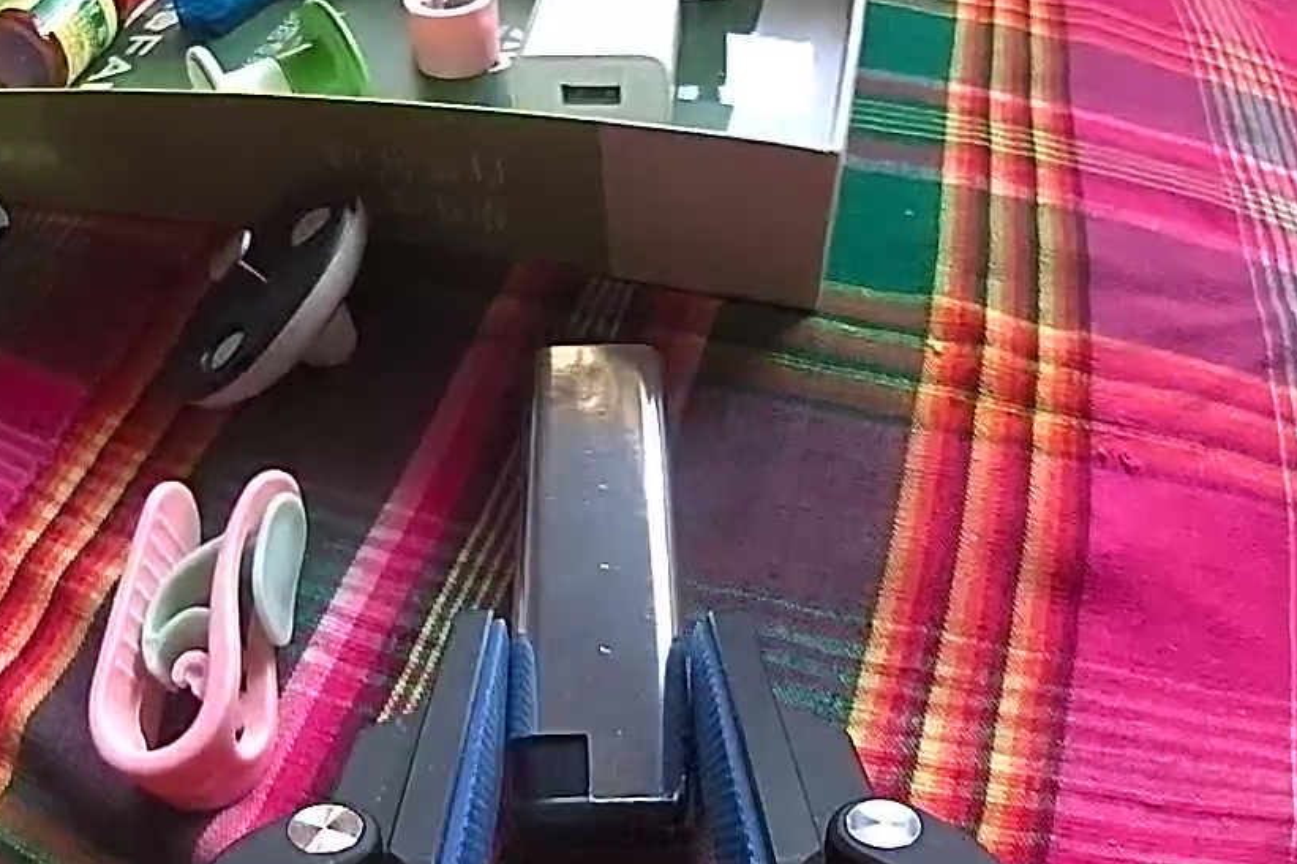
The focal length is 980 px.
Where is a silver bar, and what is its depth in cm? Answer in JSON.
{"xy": [599, 752], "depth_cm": 11.0}
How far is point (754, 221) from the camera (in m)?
0.156
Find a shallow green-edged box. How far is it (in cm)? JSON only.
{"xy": [722, 195], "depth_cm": 15.3}
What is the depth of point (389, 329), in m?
0.173
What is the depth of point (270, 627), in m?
0.126
